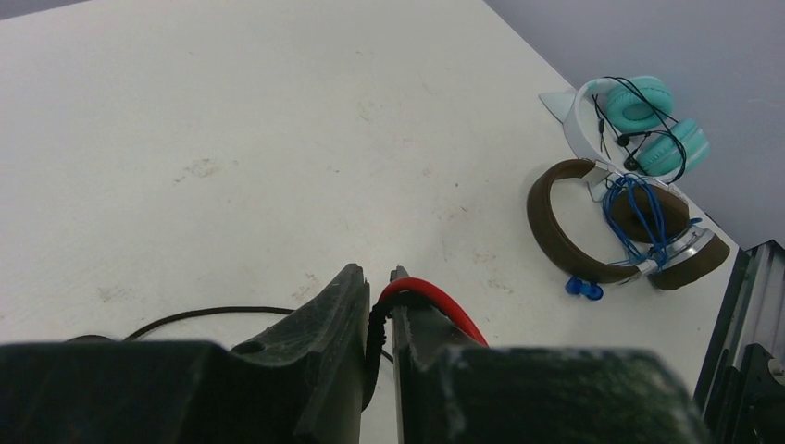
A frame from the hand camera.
From where this photo was taken, how far away is the ear cup located at (702, 264)?
A. 427 mm
B. 743 mm
C. 246 mm
A

How far must I translate sideways so my jaws align with the ear cup located at (702, 264)?
A. left 340 mm
B. right 340 mm
B

